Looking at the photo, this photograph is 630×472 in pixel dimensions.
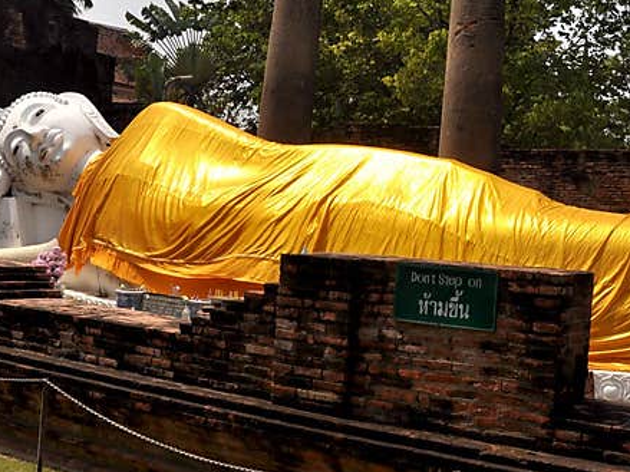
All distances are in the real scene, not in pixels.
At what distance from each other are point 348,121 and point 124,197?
9.47m

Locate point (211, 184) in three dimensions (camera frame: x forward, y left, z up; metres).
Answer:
(8.49, 0.92, 0.47)

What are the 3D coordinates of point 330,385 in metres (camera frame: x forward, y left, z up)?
(5.21, -0.09, -0.82)

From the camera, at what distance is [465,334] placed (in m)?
4.80

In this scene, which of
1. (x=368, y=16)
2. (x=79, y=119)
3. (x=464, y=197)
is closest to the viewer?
(x=464, y=197)

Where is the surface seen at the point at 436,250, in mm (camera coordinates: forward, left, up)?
(7233, -949, -111)

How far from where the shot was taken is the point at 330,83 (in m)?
17.4

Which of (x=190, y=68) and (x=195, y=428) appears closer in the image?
(x=195, y=428)

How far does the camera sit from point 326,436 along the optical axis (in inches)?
200

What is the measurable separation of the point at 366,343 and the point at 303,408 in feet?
1.80

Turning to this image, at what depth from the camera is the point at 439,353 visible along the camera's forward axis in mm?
4891

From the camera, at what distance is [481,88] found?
969 centimetres

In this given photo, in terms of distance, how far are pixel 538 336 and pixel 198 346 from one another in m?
2.30

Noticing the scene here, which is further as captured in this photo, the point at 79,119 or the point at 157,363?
the point at 79,119

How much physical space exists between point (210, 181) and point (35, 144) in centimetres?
230

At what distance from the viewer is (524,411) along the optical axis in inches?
181

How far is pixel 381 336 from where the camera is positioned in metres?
5.10

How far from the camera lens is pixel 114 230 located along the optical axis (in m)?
8.80

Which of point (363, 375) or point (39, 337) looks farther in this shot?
point (39, 337)

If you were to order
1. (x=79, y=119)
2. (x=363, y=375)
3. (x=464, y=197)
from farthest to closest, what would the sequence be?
1. (x=79, y=119)
2. (x=464, y=197)
3. (x=363, y=375)

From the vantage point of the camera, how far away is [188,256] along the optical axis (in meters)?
8.25

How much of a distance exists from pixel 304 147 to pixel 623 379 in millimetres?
3621

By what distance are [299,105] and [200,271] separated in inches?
139
